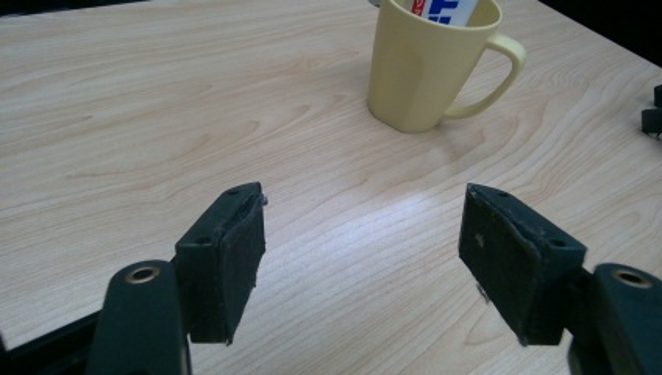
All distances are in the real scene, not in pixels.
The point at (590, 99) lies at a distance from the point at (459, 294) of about 0.309 m.
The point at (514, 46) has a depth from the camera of 0.234 m.
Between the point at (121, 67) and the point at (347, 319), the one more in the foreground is the point at (347, 319).
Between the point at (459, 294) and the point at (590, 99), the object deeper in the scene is the point at (590, 99).
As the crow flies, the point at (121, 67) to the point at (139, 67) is 0.016 m.
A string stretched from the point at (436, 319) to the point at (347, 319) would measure 0.054 m.
